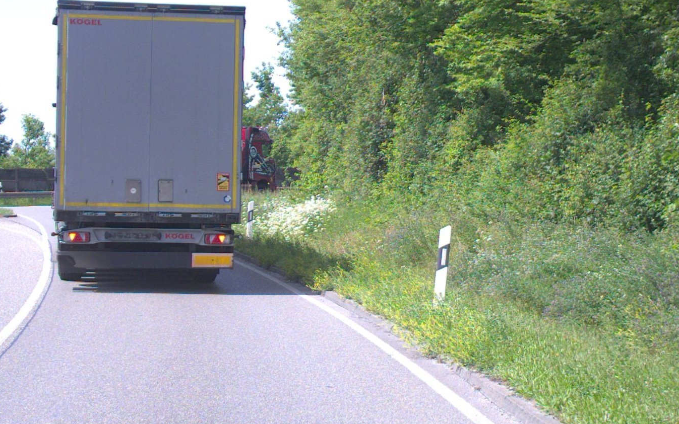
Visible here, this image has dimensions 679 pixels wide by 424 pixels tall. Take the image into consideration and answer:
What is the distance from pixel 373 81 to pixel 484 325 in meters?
28.3

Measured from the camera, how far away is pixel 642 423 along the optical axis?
1011cm

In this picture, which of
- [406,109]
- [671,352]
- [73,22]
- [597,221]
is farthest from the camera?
[406,109]

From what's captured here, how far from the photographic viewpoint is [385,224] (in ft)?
126

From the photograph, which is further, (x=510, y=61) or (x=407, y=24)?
(x=407, y=24)

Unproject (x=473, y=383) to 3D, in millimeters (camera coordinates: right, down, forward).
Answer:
(1051, 1348, 13607)

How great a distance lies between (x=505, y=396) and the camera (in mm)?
12248

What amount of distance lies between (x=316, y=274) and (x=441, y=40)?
1277 cm

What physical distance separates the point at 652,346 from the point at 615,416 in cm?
486

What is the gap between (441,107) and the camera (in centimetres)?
3884

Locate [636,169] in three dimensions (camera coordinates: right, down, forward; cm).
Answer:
(410, -58, 2388)

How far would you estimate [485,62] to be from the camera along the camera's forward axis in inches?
1402

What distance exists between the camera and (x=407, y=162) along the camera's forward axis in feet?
134

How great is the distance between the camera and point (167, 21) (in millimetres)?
23054

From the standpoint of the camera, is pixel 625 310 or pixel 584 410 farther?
pixel 625 310

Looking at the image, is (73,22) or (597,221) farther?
(597,221)

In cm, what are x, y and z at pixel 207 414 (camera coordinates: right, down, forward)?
(-89, 135, 1158)

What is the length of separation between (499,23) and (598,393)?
23925 millimetres

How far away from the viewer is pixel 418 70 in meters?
42.9

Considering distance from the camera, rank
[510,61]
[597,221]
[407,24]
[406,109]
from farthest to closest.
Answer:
1. [406,109]
2. [407,24]
3. [510,61]
4. [597,221]

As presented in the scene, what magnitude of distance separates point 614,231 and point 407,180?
19.6 metres

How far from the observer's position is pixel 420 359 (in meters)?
15.6

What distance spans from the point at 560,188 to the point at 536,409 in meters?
15.4
